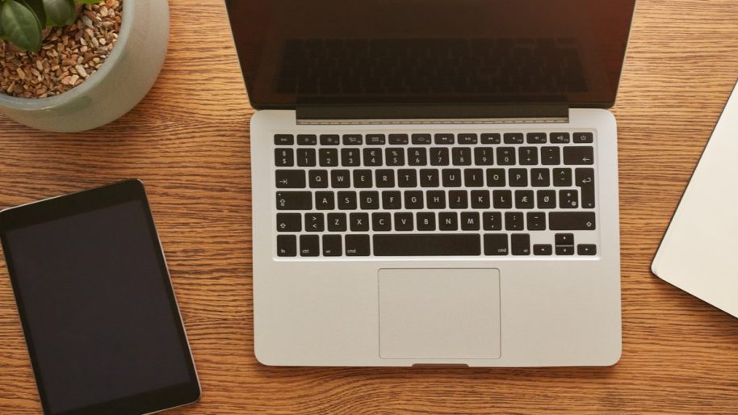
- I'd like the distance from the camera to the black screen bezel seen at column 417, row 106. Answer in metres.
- 0.893m
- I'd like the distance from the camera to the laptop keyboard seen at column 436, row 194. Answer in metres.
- 0.892m
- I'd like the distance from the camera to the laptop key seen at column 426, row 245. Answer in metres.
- 0.891m
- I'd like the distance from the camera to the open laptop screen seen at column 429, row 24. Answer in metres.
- 0.833m
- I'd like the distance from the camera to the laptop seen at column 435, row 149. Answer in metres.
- 0.894m
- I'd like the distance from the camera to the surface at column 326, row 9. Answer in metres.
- 0.821m
